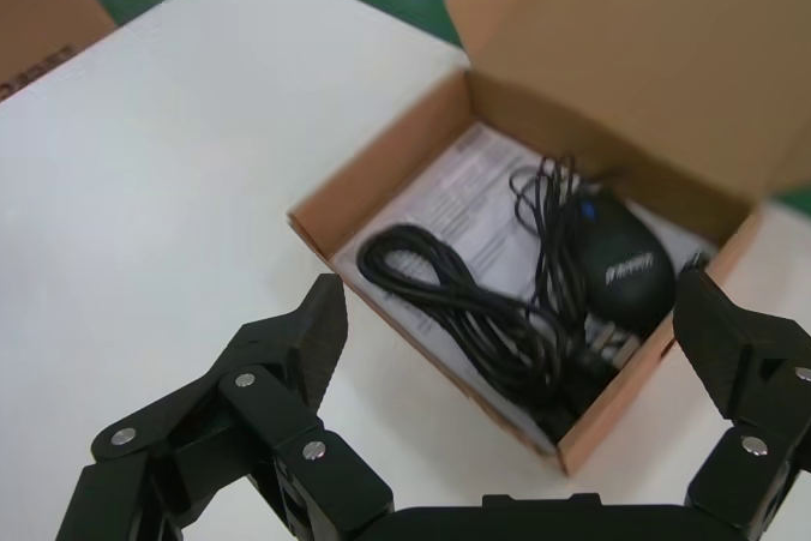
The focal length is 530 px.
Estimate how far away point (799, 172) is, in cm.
29.3
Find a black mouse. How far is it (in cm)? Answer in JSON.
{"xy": [618, 250], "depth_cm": 31.6}
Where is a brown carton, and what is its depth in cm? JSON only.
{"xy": [716, 78], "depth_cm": 33.1}
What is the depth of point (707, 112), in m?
0.327
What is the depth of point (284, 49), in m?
0.570
